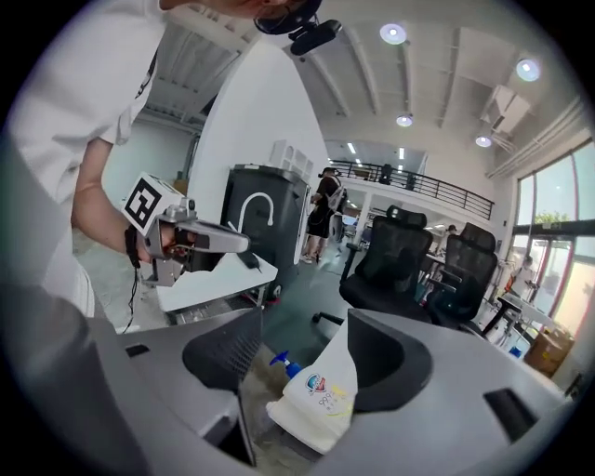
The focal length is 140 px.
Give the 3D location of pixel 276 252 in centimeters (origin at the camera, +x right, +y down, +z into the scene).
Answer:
(-18.8, 9.3, 102.2)

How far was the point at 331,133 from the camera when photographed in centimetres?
519.8

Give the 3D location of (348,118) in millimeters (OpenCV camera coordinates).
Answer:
(1953, -5141, 4665)

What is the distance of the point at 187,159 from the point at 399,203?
21.429 ft

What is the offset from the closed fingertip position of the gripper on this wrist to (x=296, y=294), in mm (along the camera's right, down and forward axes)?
(-51, 489, 1232)

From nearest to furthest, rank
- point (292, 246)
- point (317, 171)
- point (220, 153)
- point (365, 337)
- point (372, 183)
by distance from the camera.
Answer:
point (365, 337), point (220, 153), point (292, 246), point (317, 171), point (372, 183)

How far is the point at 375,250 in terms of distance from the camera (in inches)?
41.41

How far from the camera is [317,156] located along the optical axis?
124.00 inches

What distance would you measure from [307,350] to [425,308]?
0.790 m

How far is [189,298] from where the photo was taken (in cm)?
34.5

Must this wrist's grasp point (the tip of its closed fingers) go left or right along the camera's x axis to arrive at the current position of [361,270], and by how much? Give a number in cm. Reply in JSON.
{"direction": "right", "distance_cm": 48.0}

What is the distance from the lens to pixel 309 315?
1089 millimetres

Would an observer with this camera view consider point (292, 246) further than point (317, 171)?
No

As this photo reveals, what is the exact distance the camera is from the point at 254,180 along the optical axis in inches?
37.21

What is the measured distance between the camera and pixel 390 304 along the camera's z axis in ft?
2.095

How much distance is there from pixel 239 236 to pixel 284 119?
2.833 metres

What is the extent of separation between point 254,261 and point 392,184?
6.086 meters

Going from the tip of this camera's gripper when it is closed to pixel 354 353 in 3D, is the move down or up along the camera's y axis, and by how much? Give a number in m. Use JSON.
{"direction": "down", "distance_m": 0.023}

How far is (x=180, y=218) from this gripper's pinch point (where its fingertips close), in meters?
0.190

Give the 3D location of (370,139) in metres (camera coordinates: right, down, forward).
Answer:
(2.734, -3.999, 4.565)

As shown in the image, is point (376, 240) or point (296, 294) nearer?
point (376, 240)

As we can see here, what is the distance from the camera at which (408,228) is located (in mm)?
1002

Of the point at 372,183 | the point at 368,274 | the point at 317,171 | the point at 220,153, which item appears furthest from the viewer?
the point at 372,183

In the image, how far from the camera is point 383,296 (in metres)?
0.737

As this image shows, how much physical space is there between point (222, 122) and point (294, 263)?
4.348 feet

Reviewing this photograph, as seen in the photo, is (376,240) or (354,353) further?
(376,240)

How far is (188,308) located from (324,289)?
1.441m
